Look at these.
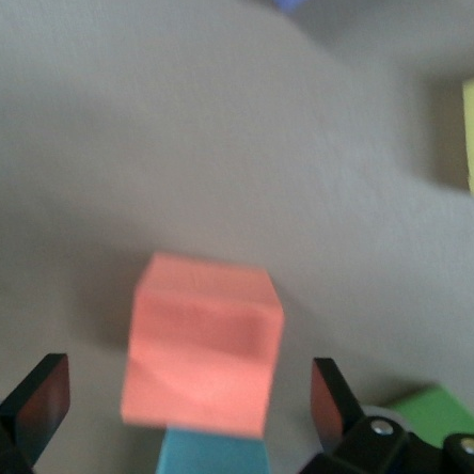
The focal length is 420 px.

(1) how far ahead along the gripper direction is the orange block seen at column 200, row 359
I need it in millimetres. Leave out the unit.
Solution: 8
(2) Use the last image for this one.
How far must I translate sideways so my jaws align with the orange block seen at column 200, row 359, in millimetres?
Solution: right: 3
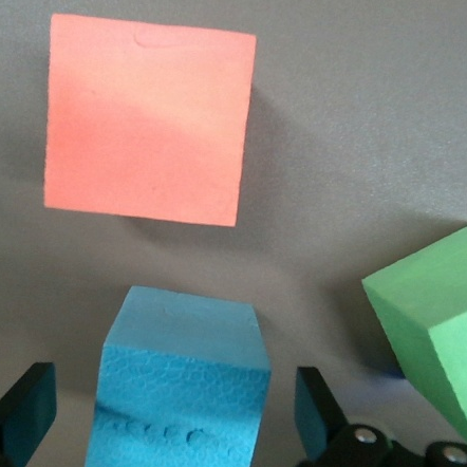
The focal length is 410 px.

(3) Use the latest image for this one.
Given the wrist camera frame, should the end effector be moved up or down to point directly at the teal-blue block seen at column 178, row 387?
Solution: up
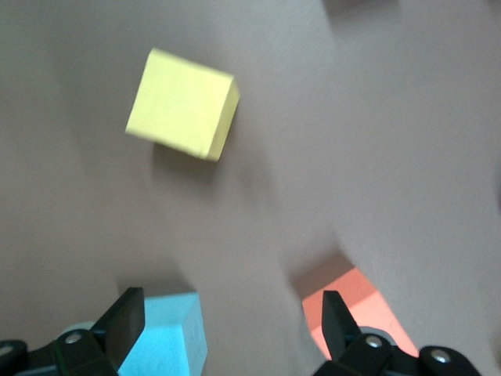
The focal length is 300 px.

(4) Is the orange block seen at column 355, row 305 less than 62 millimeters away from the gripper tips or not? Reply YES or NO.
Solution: NO
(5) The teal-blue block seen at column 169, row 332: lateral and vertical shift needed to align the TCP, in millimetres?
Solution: left: 51, then down: 46
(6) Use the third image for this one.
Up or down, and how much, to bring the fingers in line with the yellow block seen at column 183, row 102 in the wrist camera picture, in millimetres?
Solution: up: 120
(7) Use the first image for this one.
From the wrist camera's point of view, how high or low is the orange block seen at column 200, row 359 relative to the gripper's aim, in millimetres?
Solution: up: 5
